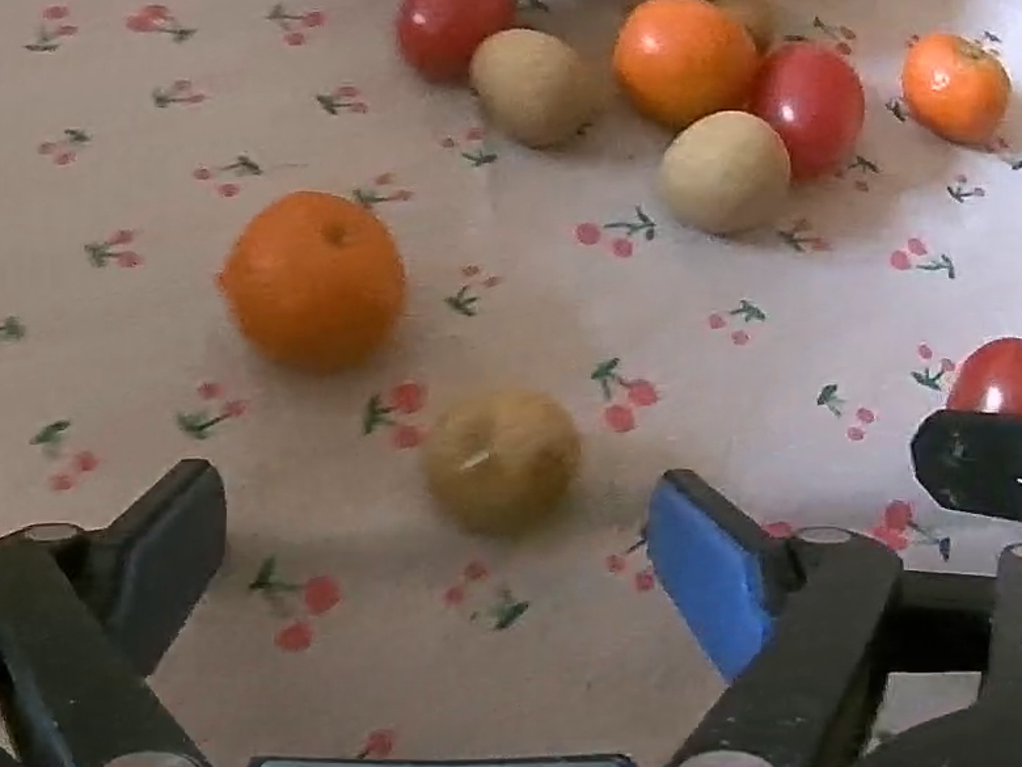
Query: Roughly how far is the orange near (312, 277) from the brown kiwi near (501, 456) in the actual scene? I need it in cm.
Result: 4.7
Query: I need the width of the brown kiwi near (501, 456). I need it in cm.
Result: 2.7
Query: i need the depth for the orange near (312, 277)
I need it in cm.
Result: 17.5
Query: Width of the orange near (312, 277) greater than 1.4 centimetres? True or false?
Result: True.
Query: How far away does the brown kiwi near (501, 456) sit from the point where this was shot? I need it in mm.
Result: 161
